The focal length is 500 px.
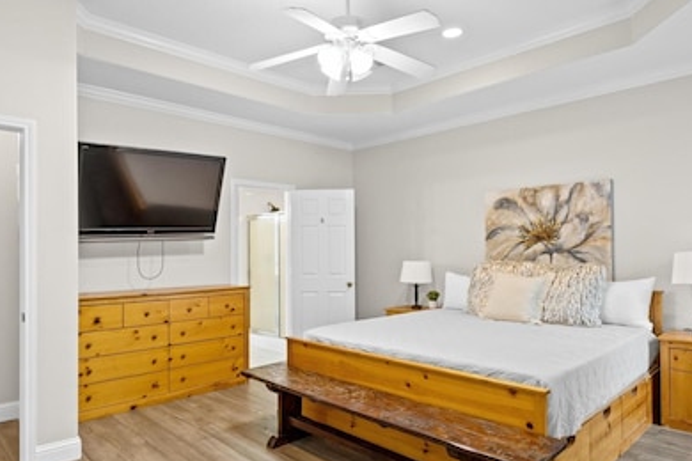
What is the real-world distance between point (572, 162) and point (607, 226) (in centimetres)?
67

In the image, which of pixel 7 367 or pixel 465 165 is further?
pixel 465 165

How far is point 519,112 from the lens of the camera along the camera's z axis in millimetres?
4923

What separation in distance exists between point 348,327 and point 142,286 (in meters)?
2.11

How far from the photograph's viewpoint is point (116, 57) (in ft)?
12.6

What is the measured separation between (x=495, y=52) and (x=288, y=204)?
2.69 metres

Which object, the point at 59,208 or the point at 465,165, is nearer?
the point at 59,208

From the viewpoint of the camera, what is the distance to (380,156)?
20.5 feet

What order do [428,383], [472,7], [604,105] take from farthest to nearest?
[604,105] > [472,7] > [428,383]

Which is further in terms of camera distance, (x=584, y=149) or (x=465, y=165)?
(x=465, y=165)

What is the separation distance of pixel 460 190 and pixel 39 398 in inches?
164

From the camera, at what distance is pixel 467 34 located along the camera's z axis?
156 inches

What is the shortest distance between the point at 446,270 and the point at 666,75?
8.59 ft

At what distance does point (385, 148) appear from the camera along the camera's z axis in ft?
20.3

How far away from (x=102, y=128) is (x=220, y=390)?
257 cm

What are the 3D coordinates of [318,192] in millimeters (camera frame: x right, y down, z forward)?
(-319, -423, 5780)

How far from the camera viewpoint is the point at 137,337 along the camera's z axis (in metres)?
4.02

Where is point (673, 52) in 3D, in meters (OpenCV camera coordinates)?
(2.38, -1.28, 3.71)

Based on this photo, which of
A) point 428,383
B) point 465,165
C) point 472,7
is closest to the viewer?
point 428,383

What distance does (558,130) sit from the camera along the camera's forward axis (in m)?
4.65

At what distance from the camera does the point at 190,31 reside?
3899 millimetres

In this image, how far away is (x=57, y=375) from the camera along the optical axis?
3.00 metres

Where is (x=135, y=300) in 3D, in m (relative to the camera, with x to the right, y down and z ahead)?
(-1.72, 0.58, 4.03)
